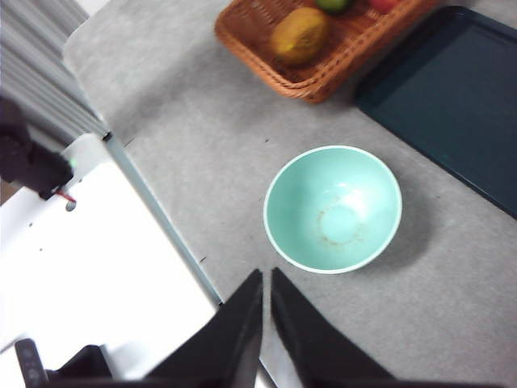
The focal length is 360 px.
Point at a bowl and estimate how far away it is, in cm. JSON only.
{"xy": [333, 207], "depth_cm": 37.4}
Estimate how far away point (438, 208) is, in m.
0.34
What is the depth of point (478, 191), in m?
0.33
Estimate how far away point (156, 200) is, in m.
0.46
